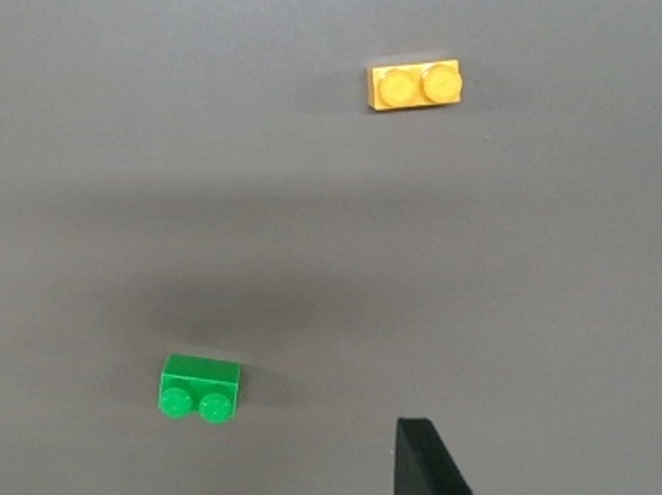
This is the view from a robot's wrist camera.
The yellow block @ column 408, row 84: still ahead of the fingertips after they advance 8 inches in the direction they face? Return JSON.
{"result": true}
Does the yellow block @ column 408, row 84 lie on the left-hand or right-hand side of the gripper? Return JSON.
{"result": "right"}
